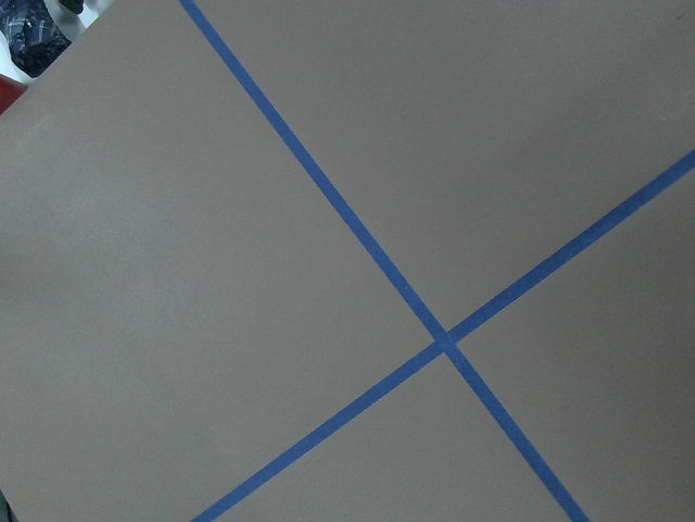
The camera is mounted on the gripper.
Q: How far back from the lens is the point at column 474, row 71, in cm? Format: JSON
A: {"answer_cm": 36.7}
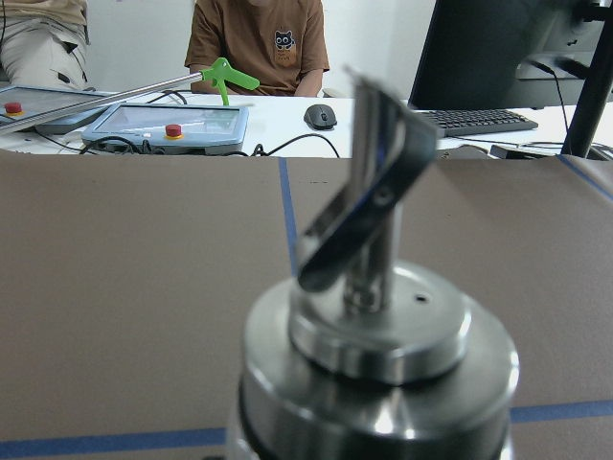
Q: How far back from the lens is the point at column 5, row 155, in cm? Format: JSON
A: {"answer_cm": 53.3}
